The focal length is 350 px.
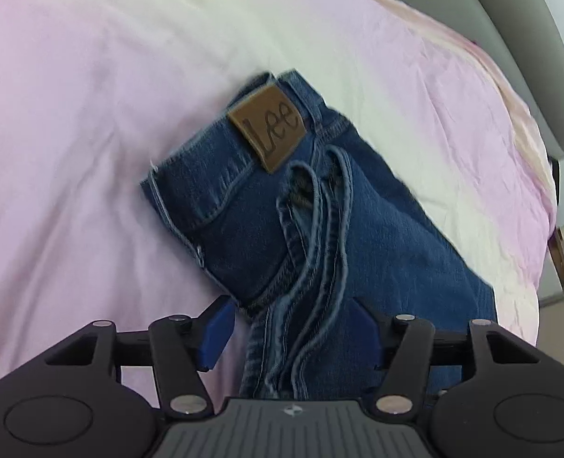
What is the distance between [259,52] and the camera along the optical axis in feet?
1.019

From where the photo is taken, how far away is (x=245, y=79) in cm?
28.6

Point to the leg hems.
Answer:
(304, 281)

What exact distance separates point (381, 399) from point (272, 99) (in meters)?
0.244

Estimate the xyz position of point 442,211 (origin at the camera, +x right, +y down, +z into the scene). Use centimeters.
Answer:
(24.7, -2.6, 49.4)

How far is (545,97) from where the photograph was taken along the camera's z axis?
939 millimetres

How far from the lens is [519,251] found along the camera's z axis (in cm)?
81.0

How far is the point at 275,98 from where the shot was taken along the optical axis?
0.872ft

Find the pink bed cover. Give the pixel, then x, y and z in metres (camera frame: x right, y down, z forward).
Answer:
(56, 93), at (-0.136, -0.079, 0.164)

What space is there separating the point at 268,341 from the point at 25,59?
224 millimetres

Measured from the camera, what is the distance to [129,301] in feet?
0.552

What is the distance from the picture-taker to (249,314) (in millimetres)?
210

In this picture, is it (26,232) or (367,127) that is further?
(367,127)

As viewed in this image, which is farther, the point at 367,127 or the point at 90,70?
the point at 367,127

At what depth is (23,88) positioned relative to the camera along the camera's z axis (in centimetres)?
14.8

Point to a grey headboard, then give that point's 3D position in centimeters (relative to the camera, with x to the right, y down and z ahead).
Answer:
[501,0], at (67.0, -69.6, 72.8)

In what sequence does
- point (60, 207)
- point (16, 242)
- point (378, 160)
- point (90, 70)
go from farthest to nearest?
1. point (378, 160)
2. point (90, 70)
3. point (60, 207)
4. point (16, 242)

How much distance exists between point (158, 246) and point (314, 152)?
15.8 centimetres

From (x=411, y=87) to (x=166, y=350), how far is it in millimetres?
637

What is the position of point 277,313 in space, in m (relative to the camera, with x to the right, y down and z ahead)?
(-0.002, 0.046, 0.186)
